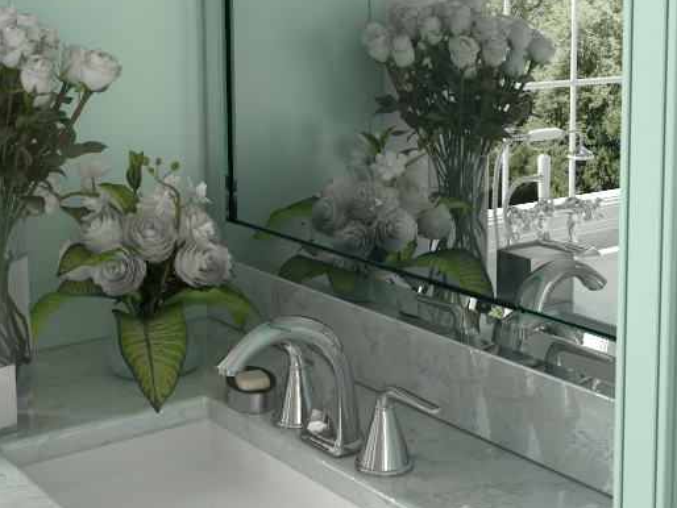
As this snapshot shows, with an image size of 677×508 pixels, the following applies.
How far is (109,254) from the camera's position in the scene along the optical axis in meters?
1.92

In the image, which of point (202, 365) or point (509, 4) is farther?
point (202, 365)

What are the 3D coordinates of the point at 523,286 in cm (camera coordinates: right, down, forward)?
(26, 4, 164)

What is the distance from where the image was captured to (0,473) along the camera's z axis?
1671 millimetres

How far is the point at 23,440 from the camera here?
5.87 ft

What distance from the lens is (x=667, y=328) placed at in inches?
34.8

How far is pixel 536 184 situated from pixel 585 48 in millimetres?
210

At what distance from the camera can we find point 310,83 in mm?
2011

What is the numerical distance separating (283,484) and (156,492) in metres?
0.21

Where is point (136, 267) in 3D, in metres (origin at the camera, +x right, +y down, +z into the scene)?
(-0.33, 0.02, 1.96)

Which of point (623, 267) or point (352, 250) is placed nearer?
point (623, 267)

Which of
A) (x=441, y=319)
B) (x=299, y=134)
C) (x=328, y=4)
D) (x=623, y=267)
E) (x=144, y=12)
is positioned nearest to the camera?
(x=623, y=267)

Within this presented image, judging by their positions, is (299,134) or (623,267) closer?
(623,267)

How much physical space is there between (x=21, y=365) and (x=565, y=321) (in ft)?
2.96

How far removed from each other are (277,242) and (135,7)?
521 millimetres

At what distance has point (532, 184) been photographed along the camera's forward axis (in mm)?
1598

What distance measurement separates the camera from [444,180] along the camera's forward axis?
1.75 meters

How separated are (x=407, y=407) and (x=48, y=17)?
940 mm

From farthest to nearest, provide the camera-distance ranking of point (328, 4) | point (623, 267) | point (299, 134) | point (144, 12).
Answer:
point (144, 12) → point (299, 134) → point (328, 4) → point (623, 267)

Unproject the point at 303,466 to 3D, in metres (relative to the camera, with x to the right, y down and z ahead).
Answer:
(-0.05, 0.30, 1.74)

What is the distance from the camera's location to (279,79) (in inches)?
82.2

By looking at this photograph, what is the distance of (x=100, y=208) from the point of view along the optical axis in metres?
1.99

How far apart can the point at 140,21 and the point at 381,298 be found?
0.74 m
